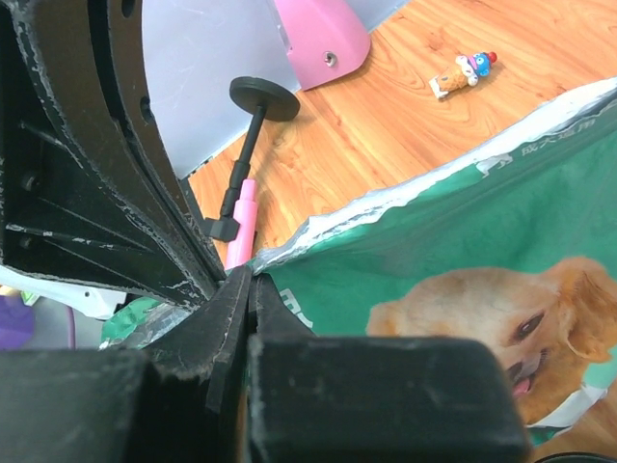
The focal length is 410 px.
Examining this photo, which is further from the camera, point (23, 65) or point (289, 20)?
point (289, 20)

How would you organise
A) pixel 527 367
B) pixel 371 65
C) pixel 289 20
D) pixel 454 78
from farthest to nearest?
pixel 371 65, pixel 289 20, pixel 454 78, pixel 527 367

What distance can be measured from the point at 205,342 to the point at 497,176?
0.307 ft

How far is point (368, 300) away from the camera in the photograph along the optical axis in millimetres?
159

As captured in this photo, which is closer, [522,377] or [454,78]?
[522,377]

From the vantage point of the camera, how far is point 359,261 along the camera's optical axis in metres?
0.15

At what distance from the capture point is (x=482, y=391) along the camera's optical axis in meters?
0.03

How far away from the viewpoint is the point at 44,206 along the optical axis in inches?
5.18

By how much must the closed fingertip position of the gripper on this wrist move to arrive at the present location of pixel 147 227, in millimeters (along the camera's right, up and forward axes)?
(-32, 18, -18)

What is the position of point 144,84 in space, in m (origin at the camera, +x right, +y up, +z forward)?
(-0.053, 0.047, 0.128)

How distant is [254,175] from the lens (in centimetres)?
64.4

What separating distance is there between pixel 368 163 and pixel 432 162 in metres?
0.08

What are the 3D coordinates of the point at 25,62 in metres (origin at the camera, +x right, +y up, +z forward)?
(-0.062, 0.037, 0.085)

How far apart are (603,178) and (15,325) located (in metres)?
0.85

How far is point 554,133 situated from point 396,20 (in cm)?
61.9

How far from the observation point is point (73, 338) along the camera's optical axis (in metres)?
0.67

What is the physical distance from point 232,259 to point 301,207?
0.396 feet

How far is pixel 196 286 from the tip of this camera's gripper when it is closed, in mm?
23

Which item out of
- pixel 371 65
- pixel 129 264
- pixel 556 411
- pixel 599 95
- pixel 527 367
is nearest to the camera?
pixel 599 95

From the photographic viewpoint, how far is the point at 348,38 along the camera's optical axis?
23.57 inches

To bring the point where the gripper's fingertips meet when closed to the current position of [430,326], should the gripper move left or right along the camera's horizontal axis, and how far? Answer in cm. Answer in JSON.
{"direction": "right", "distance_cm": 6.7}

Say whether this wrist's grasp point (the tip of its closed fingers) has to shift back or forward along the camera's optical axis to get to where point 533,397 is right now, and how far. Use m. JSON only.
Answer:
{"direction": "forward", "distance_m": 0.052}

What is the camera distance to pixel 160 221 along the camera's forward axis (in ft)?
0.44

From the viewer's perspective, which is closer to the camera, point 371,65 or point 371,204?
point 371,204

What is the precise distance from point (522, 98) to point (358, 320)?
463 millimetres

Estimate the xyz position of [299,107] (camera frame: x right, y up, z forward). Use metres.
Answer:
(-0.015, 0.186, 0.620)

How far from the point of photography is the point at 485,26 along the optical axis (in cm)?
57.6
